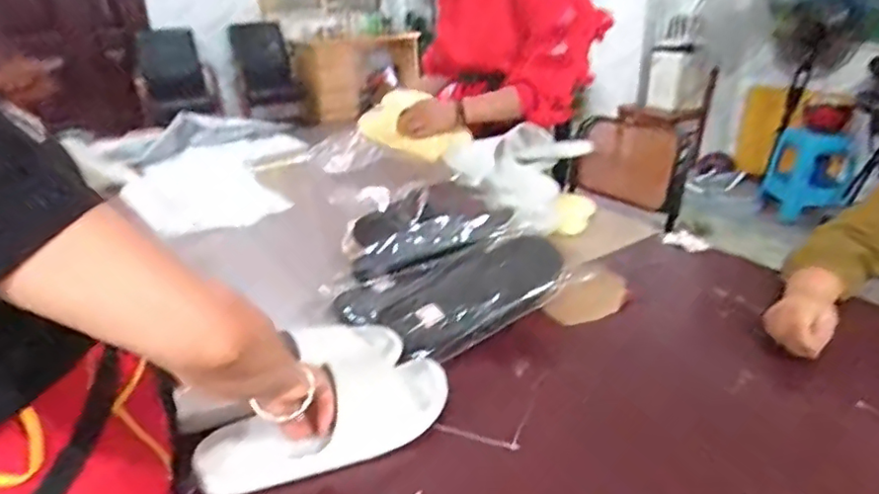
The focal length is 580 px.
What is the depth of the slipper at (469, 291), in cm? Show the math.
Opposite edges: (402, 341), (557, 250)
True span parallel to the image plane ≈ 26.6 cm
Apparent span = √((557 − 402)² + (341 − 250)²) = 180 px
Distance from the camera = focal length × true span ÷ apparent span = 580 × 26.6 ÷ 180 = 85.7 cm
